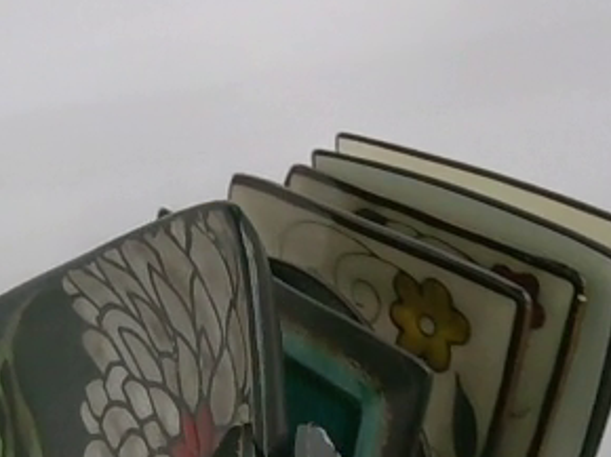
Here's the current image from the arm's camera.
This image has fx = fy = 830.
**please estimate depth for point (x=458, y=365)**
About 36.8 cm.

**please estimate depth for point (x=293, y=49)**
About 60.3 cm.

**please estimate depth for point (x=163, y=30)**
About 55.6 cm.

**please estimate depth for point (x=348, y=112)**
About 64.0 cm.

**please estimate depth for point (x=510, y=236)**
About 38.6 cm.

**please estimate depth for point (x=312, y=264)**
About 43.7 cm.

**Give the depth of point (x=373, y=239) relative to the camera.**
About 39.3 cm from the camera.

